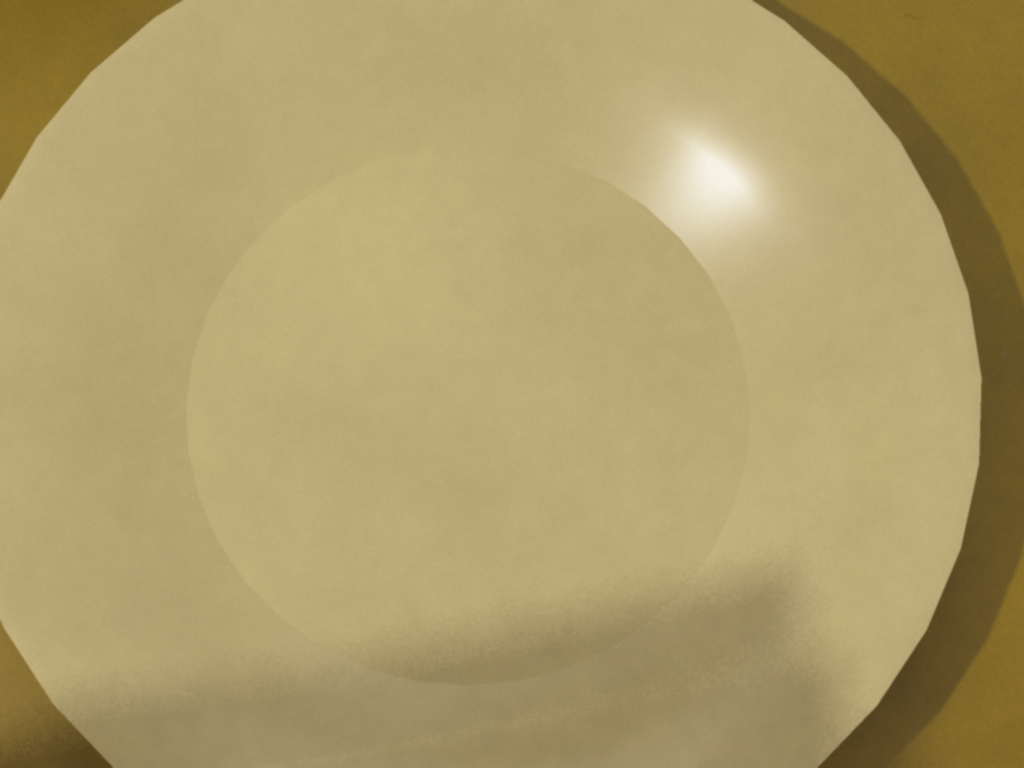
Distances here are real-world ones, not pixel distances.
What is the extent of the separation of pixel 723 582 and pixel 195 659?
0.341ft

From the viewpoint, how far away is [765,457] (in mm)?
474

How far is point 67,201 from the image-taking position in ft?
1.557

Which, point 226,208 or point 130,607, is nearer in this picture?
point 130,607

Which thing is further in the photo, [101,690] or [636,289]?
[636,289]

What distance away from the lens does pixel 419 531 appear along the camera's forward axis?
47.0 centimetres

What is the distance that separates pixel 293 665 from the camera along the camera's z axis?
1.507 ft

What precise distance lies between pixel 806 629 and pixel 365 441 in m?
0.096

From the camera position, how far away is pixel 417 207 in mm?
492

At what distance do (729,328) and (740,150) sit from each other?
3.7 centimetres

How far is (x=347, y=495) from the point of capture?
473 millimetres

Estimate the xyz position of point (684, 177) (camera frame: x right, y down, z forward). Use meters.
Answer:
(0.036, -0.043, 0.490)

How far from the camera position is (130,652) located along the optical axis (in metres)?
0.450

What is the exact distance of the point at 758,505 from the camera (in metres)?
0.471

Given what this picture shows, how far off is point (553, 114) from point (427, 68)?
0.028m

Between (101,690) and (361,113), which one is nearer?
(101,690)

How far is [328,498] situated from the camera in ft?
1.550

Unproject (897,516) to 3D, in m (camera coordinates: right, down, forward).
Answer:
(0.075, 0.026, 0.457)

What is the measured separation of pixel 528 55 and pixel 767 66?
5.0 centimetres

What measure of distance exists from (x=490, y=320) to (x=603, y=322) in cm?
2.3

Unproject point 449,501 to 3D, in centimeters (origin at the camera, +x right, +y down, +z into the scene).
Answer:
(-1.2, 2.3, 47.2)
